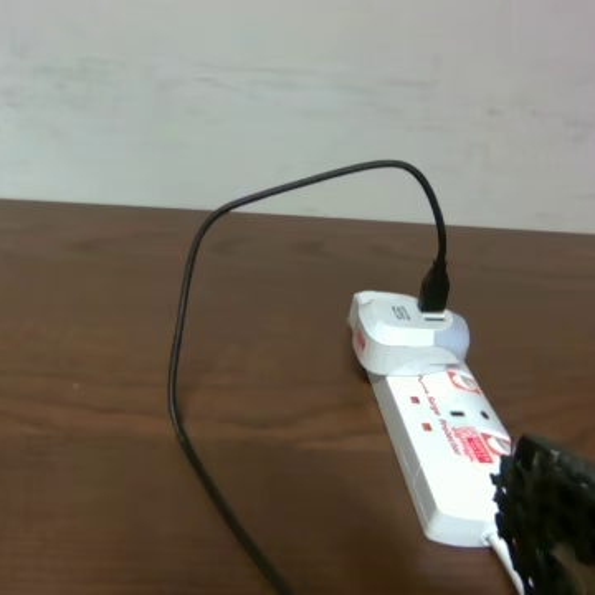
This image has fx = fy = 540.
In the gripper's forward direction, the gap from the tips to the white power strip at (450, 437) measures 17 cm.
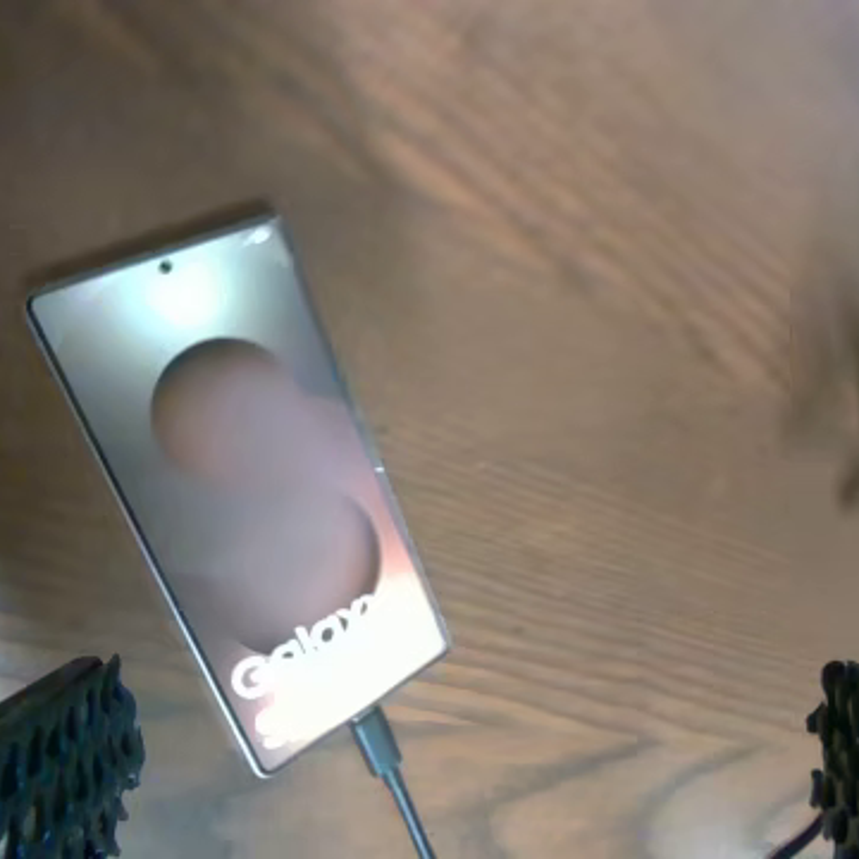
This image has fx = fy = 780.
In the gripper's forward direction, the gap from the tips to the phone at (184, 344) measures 15 cm.
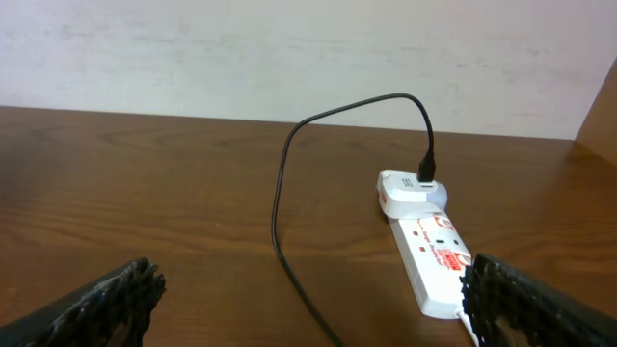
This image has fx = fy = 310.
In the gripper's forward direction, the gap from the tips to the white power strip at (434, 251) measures 17 cm.
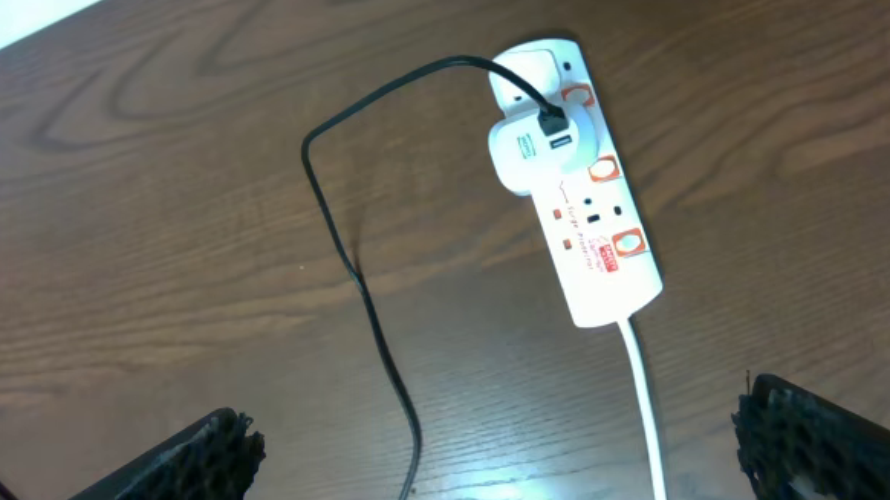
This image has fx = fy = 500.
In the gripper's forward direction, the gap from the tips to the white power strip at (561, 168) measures 24 cm.
